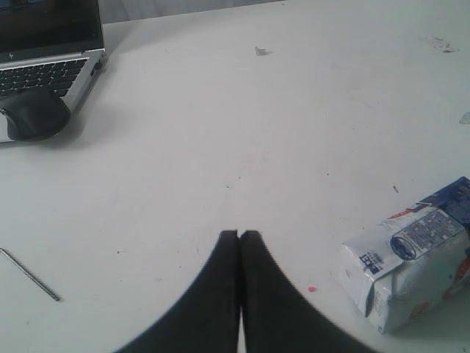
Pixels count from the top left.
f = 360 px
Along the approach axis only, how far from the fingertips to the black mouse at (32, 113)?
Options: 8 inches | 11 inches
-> 11 inches
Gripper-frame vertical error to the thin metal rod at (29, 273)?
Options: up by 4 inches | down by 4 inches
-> down by 4 inches
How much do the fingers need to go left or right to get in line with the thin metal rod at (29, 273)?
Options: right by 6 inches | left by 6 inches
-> left by 6 inches
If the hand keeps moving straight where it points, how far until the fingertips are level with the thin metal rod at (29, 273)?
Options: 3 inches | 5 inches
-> 5 inches
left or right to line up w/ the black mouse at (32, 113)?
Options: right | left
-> left
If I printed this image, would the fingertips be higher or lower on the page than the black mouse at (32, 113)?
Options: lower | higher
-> lower
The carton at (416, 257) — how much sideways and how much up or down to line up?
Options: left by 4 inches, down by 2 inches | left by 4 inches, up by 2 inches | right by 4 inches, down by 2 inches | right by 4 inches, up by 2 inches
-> right by 4 inches, down by 2 inches
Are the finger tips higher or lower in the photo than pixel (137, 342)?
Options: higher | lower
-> higher
